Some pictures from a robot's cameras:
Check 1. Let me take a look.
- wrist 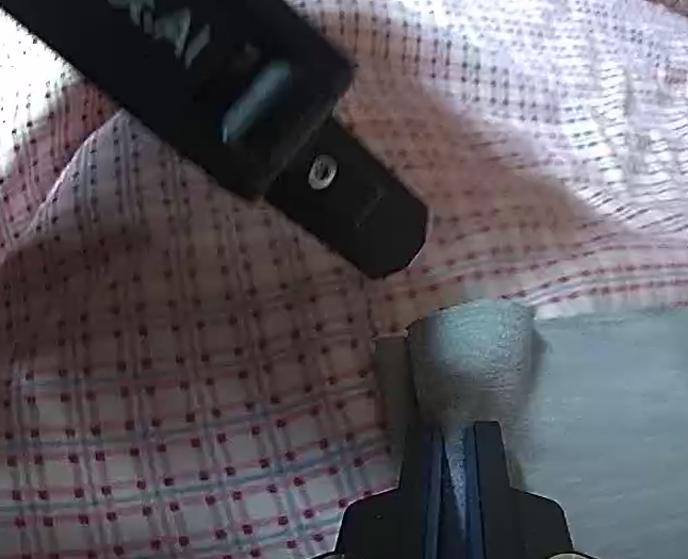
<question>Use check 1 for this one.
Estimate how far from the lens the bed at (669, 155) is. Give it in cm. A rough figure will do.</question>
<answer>29 cm</answer>
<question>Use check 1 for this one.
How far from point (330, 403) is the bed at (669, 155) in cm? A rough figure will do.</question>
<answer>23 cm</answer>
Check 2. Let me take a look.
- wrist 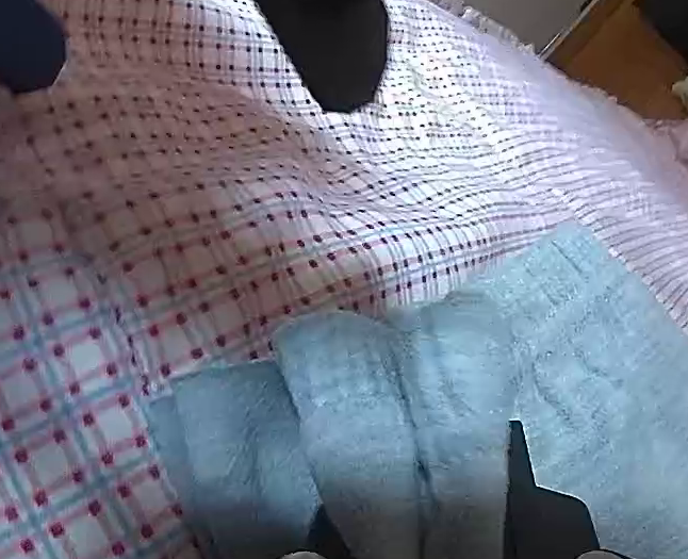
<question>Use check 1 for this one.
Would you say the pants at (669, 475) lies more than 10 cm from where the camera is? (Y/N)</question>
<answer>Y</answer>
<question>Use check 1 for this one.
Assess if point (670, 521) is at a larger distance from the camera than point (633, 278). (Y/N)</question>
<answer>N</answer>
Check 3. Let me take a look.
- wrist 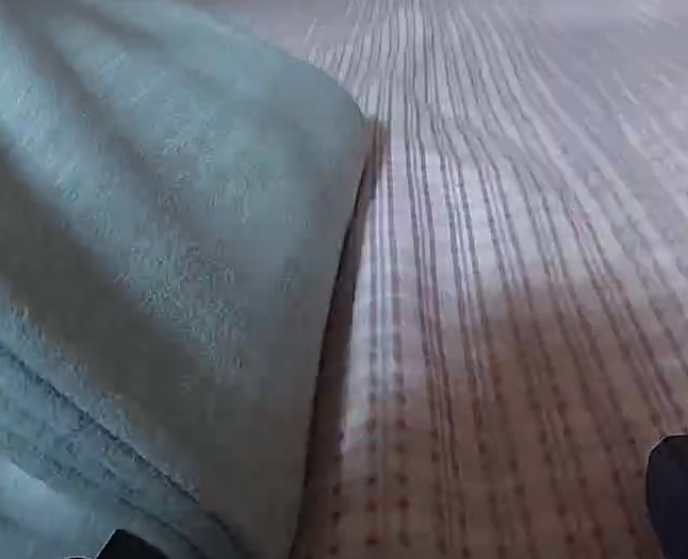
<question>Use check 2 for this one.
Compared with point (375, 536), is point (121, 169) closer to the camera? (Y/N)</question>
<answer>N</answer>
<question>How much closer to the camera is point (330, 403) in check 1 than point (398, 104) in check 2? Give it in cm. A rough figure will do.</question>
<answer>17 cm</answer>
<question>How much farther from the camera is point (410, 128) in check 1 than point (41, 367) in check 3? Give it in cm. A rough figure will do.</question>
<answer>13 cm</answer>
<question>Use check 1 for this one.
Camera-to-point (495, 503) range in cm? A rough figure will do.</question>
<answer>9 cm</answer>
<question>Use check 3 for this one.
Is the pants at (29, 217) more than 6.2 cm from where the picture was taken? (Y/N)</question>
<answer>Y</answer>
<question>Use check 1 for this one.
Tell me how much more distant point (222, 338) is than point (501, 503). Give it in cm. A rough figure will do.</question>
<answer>6 cm</answer>
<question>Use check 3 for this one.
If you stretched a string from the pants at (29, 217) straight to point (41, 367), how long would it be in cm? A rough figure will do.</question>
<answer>3 cm</answer>
